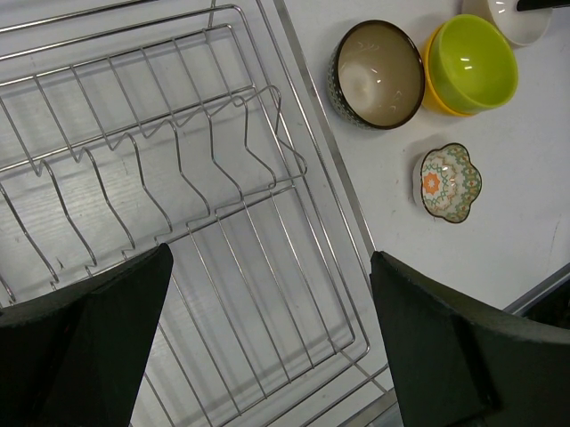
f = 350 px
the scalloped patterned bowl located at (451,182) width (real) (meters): 0.076
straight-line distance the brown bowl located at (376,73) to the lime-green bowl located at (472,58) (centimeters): 12.2
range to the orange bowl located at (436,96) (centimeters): 39.2
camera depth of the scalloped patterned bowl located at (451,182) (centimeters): 46.4
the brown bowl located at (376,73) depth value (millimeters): 412
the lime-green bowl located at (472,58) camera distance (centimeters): 41.9
